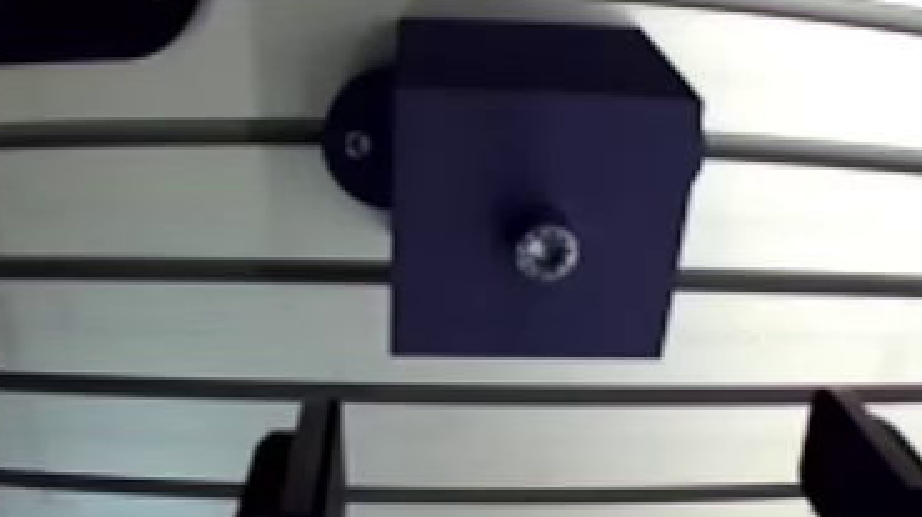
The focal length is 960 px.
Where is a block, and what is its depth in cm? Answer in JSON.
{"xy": [468, 181], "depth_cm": 22.9}
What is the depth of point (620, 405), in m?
0.354
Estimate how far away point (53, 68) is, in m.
0.283
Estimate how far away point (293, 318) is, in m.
0.333
